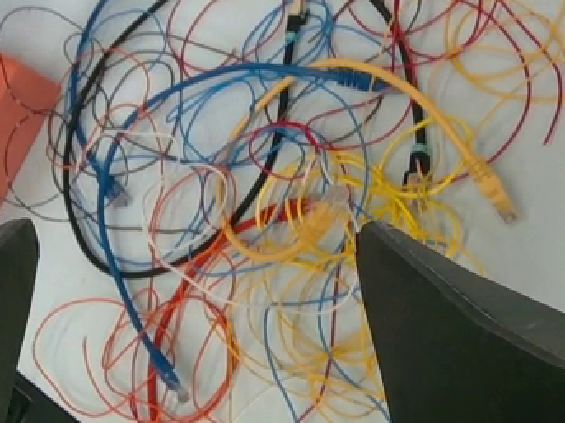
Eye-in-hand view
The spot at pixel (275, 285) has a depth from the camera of 0.454 metres.
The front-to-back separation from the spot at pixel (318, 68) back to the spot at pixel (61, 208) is 0.106 metres.
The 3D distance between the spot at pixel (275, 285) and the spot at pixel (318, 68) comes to 0.158 metres.
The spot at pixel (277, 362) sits 0.439 metres from the camera.
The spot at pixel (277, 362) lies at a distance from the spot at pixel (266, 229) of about 0.092 metres.
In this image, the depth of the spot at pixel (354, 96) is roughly 0.466 metres.
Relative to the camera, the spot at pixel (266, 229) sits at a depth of 0.466 metres.
